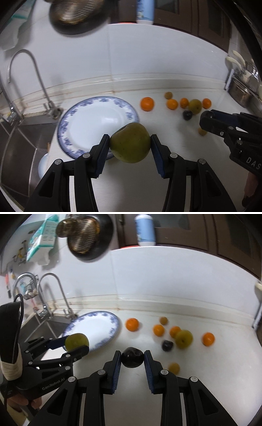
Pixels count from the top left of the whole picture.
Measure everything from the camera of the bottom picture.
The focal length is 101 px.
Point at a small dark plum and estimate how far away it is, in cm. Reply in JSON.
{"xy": [132, 359], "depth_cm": 10.7}
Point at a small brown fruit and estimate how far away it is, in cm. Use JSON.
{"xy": [163, 320], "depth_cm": 30.3}
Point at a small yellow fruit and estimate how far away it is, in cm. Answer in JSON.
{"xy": [173, 367], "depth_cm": 17.8}
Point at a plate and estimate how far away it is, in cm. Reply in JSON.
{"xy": [98, 328], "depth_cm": 32.5}
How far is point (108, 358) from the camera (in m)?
0.236
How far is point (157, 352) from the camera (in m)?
0.237
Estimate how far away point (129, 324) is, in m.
0.290
